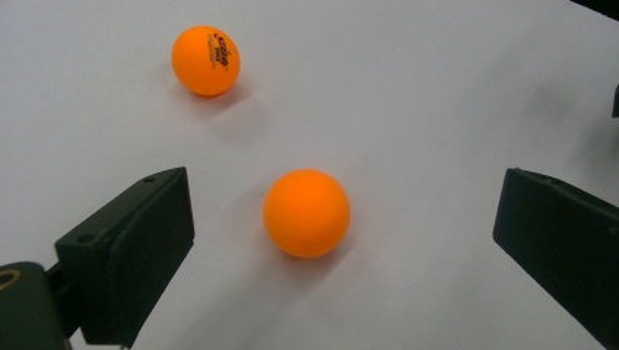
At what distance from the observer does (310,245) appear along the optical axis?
135mm

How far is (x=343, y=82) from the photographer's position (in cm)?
22.9

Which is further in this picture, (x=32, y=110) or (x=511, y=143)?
(x=511, y=143)

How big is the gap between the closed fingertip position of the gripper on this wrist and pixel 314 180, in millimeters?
29

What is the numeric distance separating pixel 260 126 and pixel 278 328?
11.6 centimetres

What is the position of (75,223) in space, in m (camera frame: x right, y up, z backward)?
(-0.113, -0.023, -0.151)

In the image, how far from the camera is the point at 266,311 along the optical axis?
141mm

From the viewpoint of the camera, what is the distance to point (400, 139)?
0.207 meters

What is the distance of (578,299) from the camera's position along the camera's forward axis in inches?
2.82

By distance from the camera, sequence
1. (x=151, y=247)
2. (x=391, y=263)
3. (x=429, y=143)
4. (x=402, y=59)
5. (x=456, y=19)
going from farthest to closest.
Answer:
1. (x=456, y=19)
2. (x=402, y=59)
3. (x=429, y=143)
4. (x=391, y=263)
5. (x=151, y=247)

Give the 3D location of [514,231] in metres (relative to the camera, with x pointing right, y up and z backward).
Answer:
(0.058, -0.016, -0.089)

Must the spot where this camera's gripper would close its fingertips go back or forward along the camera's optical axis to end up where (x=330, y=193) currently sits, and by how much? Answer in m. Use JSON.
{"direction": "forward", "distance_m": 0.026}

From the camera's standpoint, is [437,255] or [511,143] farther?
[511,143]

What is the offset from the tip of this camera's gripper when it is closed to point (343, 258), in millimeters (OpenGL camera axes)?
(7, -40, -47)

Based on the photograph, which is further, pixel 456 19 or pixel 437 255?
pixel 456 19

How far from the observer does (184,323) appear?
13.4 cm

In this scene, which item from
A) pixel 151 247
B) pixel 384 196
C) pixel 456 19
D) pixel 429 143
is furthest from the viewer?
pixel 456 19

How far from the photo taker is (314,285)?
0.150m

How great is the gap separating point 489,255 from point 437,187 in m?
0.046

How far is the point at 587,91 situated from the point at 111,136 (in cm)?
35.5

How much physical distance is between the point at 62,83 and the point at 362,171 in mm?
194

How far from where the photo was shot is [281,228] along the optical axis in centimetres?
13.5

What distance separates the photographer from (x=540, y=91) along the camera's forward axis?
0.829 ft

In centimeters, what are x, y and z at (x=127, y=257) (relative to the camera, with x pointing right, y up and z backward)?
(-3.7, -1.7, -6.5)

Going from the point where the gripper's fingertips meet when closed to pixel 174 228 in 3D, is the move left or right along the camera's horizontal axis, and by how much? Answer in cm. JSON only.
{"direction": "left", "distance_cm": 4.6}

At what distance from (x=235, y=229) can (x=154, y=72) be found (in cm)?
12.8

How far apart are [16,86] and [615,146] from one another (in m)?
0.403
